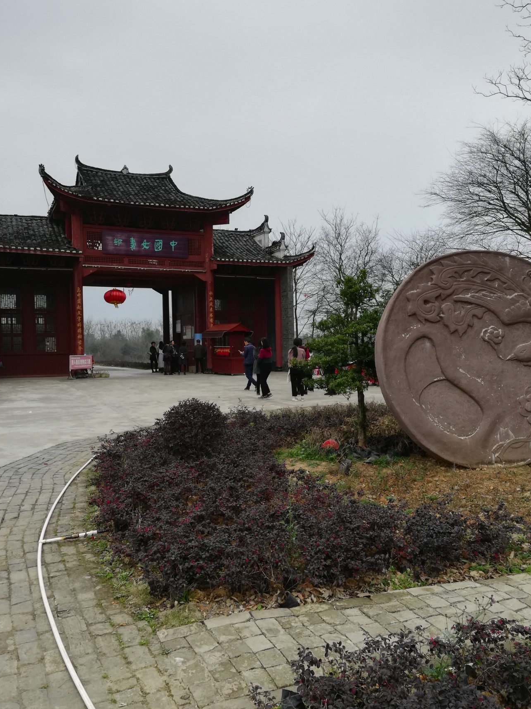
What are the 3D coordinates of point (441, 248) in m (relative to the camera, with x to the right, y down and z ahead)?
(7.10, -4.26, 23.43)

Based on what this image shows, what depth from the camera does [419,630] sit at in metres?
2.84

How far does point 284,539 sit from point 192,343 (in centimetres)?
2107

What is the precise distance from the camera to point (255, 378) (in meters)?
22.8

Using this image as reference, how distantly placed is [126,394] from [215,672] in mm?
13449

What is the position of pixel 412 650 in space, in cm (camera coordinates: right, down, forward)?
(62, 125, 243)

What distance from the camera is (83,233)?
845 inches

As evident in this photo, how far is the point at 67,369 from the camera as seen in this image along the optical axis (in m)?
22.5

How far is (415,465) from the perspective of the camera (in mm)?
6434

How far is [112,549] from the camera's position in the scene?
430 cm

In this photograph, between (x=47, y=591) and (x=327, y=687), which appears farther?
(x=47, y=591)

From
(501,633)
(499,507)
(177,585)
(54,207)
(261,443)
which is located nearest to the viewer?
(501,633)

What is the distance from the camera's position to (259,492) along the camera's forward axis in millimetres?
5064

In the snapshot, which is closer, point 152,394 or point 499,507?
point 499,507

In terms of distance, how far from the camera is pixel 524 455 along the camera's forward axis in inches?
252

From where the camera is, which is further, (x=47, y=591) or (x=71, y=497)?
(x=71, y=497)

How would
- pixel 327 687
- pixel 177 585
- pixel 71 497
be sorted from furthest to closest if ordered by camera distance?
pixel 71 497, pixel 177 585, pixel 327 687

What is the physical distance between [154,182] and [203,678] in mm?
23507

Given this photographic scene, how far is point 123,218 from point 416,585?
20701 millimetres

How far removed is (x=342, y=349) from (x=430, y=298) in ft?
4.54

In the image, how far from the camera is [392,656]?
7.91 feet

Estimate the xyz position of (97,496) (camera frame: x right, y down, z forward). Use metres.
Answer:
(-1.61, 1.36, 5.61)

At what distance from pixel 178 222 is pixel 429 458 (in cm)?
1845
